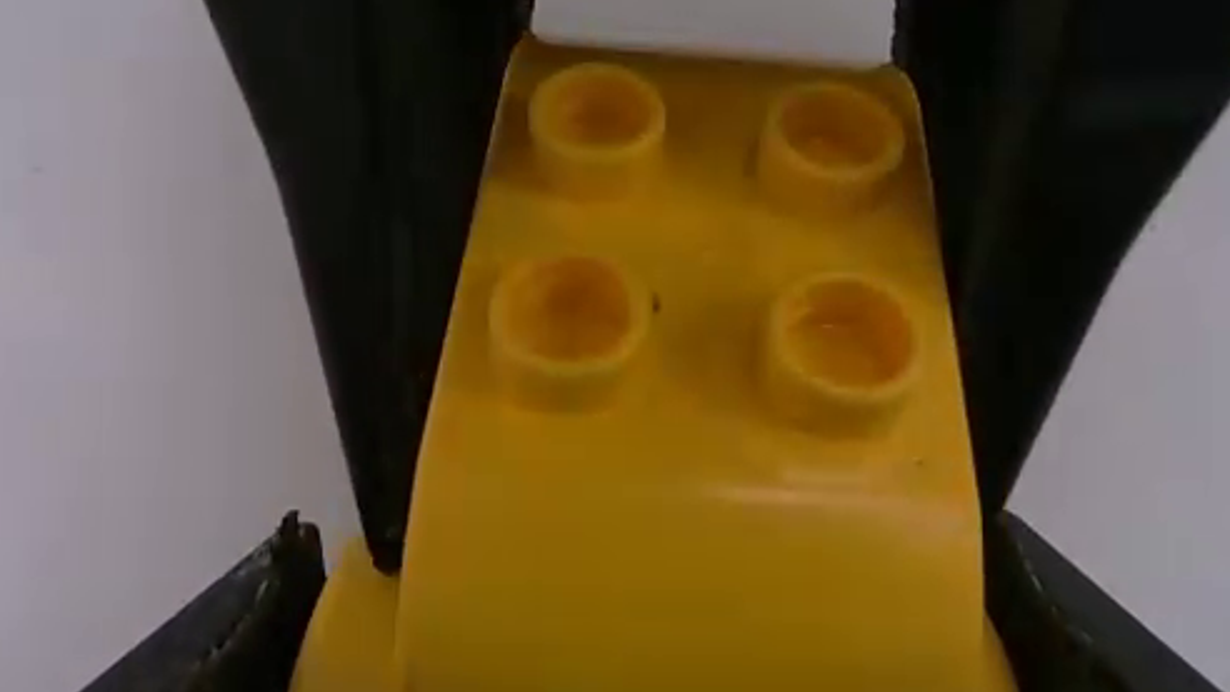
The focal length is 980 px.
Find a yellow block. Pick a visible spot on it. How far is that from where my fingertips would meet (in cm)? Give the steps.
Where the fingertips would meet: at (608, 580), depth ≈ 9.5 cm
Yellow block: at (691, 593), depth ≈ 5.6 cm
Ahead = object depth - fingertip depth = 5.6 - 9.5 = -3.9 cm
Right of the fingertips ≈ 0.5 cm
Down from the fingertips ≈ -1.3 cm
Straight-line distance = √(ahead² + right² + down²) = √((-3.9)² + 0.5² + (-1.3)²) = 4.1 cm
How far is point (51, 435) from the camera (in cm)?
11.7
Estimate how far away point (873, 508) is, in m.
0.058
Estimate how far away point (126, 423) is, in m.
0.118
